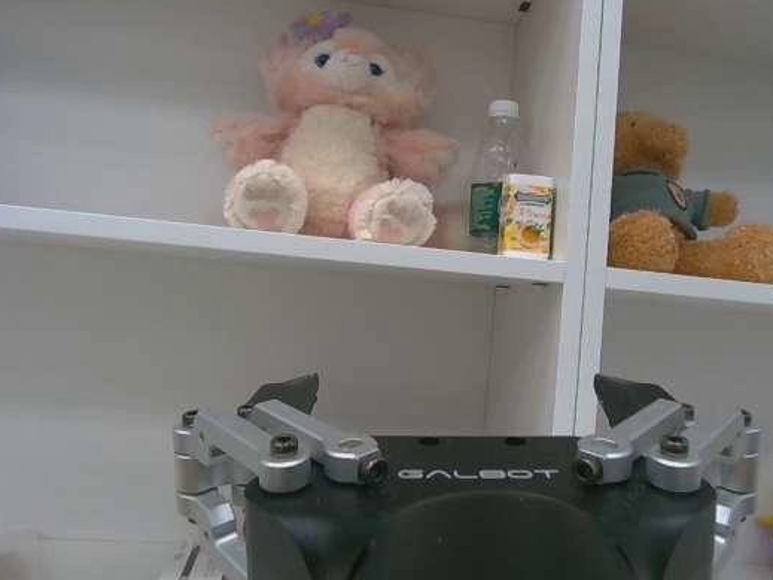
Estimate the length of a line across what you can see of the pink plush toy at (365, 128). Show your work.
Actual size ≈ 20.3 cm
Opposite edges: (246, 116), (443, 136)
Size in the image = √((443 − 246)² + (136 − 116)²) = 198 px
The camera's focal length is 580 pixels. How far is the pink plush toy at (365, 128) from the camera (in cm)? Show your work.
Depth = focal length × actual size / size in the image = 580 × 20.3 / 198 = 59.5 cm
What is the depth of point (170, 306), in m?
0.68
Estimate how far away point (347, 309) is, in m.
0.70
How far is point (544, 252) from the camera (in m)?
0.53
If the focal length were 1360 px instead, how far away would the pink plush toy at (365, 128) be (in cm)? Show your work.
Depth = focal length × actual size / size in the image = 1360 × 20.3 / 198 = 139.4 cm
